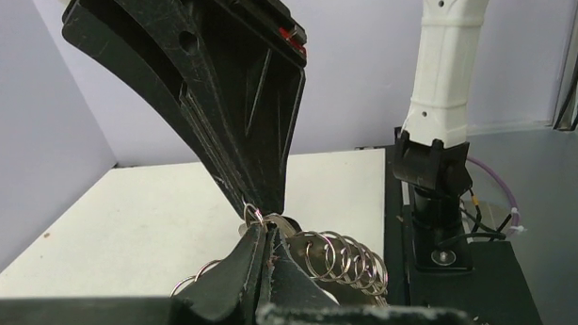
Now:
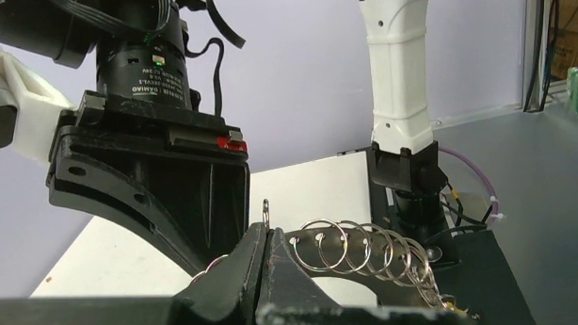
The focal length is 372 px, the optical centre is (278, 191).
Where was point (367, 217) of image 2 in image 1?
[380, 214]
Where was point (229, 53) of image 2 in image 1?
hidden
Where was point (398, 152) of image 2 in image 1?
[430, 143]
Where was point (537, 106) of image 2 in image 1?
[569, 126]
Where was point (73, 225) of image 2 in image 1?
[79, 185]
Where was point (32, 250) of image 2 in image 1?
[35, 203]
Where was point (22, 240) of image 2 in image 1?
[26, 192]
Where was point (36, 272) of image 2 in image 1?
[35, 226]
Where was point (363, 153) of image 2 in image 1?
[382, 150]
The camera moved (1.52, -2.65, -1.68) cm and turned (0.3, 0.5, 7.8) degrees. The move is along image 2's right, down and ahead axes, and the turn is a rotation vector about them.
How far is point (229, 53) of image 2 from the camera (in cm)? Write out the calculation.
Match in image 1: hidden, so can't triangulate
Depth ≈ 75.1 cm
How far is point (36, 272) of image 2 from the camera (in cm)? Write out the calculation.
Match in image 1: (35, 226)
Lens distortion: small
With the camera's turn undone = (35, 226) rotated by (-0.3, -0.5, -7.8) degrees = (37, 261)
Disparity in y = 261 − 272 = -11 px
Pixels from centre = 261 − 191 = 70 px
Depth = (focal length × move down − pixels from centre × move ahead) ÷ disparity = (372 × (-2.65) − 70 × (-1.68)) ÷ (-11) = (-985.8 − (-117.6)) ÷ (-11) = -868.2 ÷ (-11) = 78.9 cm
